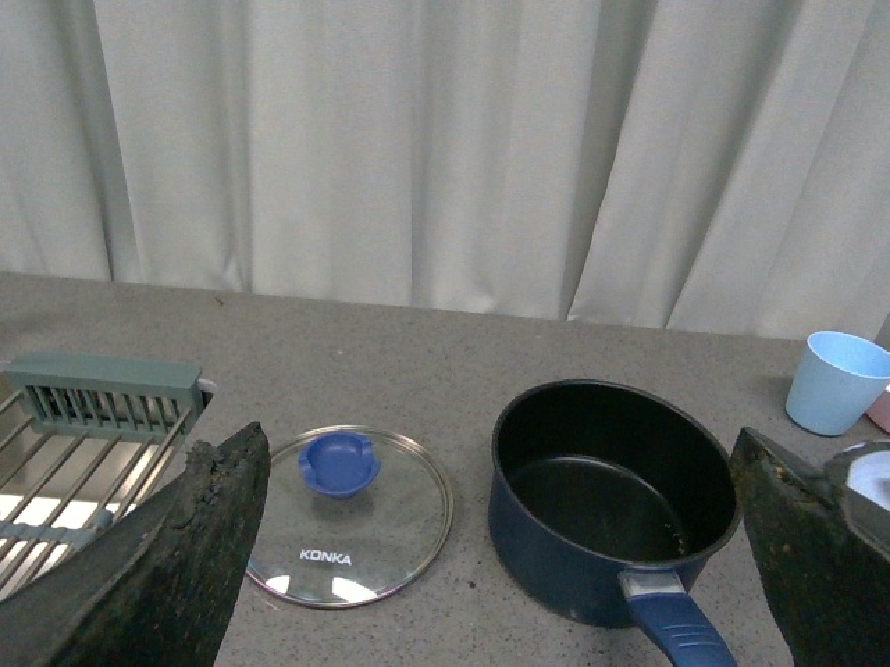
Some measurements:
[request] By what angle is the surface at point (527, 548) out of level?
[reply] 84°.
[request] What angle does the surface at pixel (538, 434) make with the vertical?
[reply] 3°.
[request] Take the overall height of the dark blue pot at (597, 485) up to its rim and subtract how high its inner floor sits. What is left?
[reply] 8.3 cm.
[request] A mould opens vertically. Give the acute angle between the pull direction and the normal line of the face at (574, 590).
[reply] 83°.
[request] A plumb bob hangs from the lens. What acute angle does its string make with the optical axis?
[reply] 57°.
